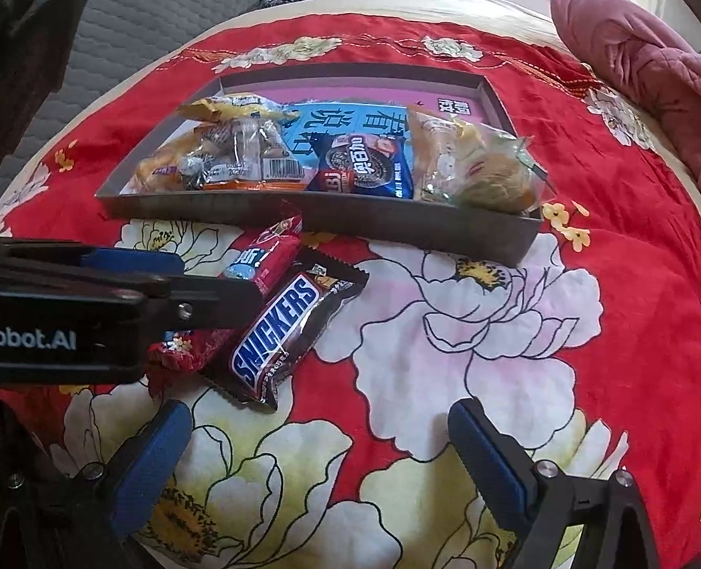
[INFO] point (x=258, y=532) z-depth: 9 cm.
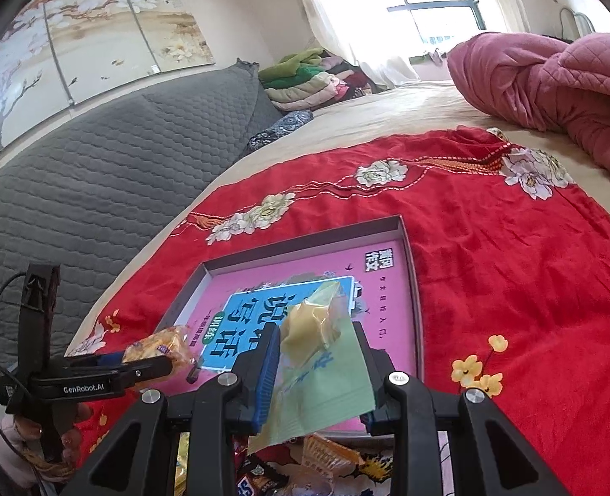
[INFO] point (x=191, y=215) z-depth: 67 cm.
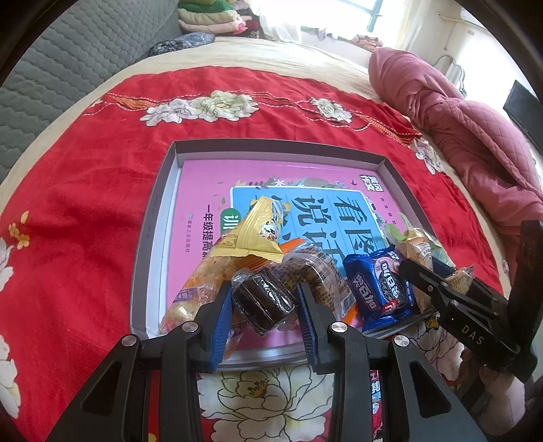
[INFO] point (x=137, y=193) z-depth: 19 cm.
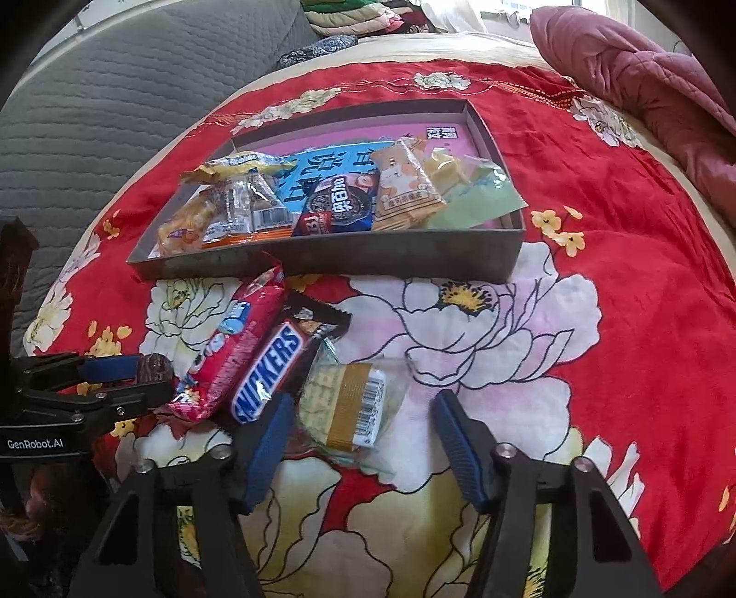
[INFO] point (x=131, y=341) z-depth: 17 cm.
